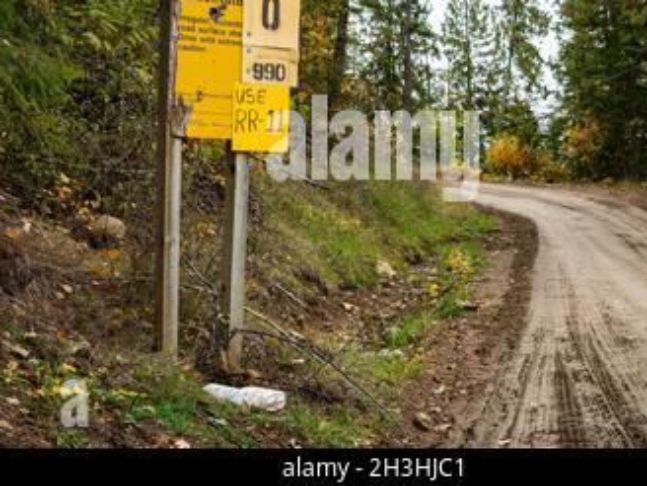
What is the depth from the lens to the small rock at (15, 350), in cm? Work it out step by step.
Edge pixels: (2, 341), (29, 357)
True size parallel to the image plane ≈ 19.9 cm
Size in pixels = sqrt((29 - 2)^2 + (357 - 341)^2) = 31 px
Focal length ≈ 810 px
Distance from the camera = focal length * true size / size in pixels = 810 * 19.9 / 31 = 520.0 cm
